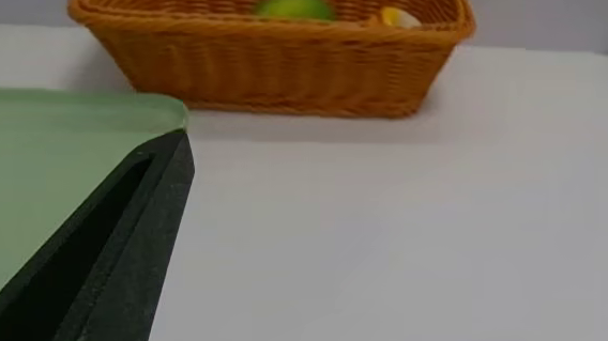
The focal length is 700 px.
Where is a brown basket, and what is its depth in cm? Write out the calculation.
Pixel: (367, 60)
Edge pixels: (74, 19), (459, 41)
Span in pixels = sqrt((459 - 74)^2 + (41 - 19)^2) = 386 px
Physical span ≈ 26.0 cm
Depth = focal length * physical span / span in pixels = 700 * 26.0 / 386 = 47.2 cm
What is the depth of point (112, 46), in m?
0.491
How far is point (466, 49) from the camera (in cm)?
67.6
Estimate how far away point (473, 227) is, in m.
0.438
